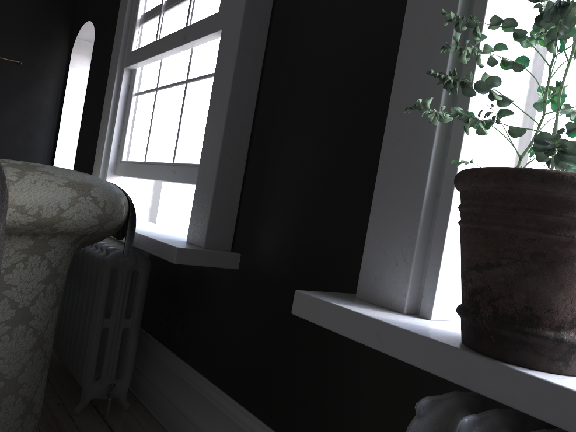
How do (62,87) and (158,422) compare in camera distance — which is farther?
(62,87)

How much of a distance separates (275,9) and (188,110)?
77 centimetres

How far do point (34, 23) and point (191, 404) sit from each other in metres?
4.50

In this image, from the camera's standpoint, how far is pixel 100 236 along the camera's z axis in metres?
2.01

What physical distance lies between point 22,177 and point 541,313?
4.34 feet

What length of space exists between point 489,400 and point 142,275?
5.92 feet

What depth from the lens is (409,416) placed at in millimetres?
1402

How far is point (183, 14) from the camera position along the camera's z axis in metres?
2.86

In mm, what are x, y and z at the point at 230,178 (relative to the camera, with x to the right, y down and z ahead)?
(-248, -162, 2230)

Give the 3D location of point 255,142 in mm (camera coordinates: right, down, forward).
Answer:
(-141, -316, 2241)

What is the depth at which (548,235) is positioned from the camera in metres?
0.86

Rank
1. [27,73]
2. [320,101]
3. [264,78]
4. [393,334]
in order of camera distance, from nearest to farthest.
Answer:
1. [393,334]
2. [320,101]
3. [264,78]
4. [27,73]

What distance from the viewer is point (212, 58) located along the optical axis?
8.60ft

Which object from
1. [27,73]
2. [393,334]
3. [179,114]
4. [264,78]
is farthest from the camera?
[27,73]

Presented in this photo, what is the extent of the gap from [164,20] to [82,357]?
195 cm

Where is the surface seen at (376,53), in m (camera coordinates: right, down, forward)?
(0.29, -0.53, 1.71)

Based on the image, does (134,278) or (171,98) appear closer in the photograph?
(134,278)

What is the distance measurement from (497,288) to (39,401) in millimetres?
1722

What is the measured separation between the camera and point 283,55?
215cm

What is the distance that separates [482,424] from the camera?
890 millimetres

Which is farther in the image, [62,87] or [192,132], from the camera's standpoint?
[62,87]

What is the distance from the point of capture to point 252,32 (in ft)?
7.30

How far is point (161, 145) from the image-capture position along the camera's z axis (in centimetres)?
300
